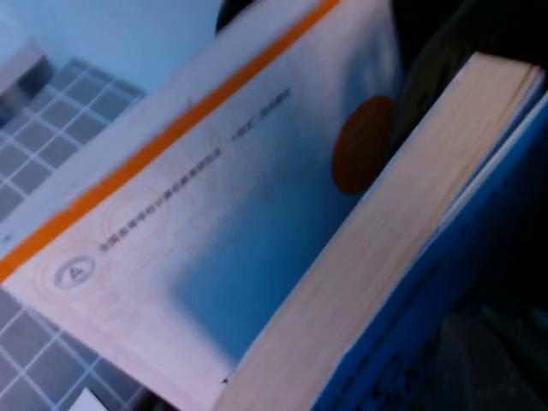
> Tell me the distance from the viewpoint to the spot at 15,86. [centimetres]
64 centimetres.
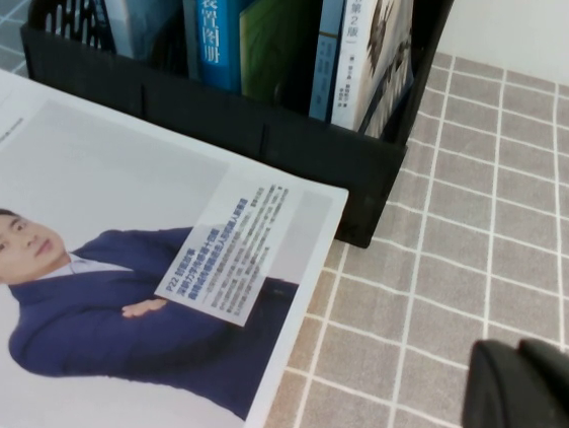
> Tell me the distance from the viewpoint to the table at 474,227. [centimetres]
46 centimetres.
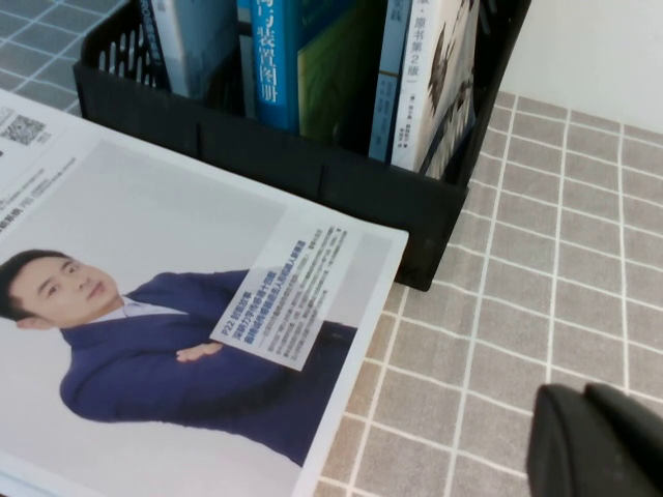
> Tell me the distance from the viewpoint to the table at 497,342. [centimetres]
41 centimetres.
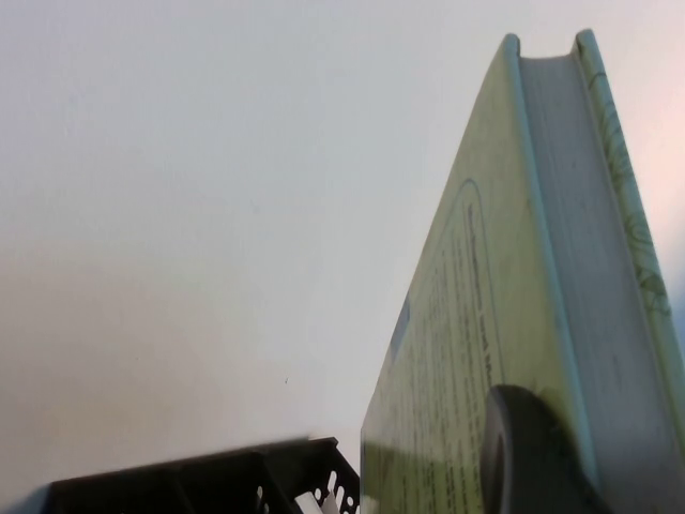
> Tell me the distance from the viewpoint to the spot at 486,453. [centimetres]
11 centimetres.
